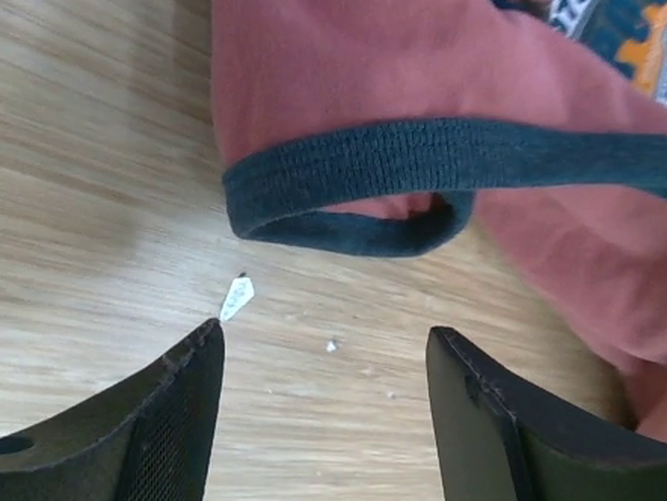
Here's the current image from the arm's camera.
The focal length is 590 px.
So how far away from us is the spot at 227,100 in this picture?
13.4 cm
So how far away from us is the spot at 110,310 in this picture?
17.1 cm
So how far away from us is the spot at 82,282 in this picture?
16.4 cm
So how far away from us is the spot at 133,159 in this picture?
15.9 cm
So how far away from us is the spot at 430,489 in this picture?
29.0 cm
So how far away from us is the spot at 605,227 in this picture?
19.0 cm
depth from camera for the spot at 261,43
12.9 cm
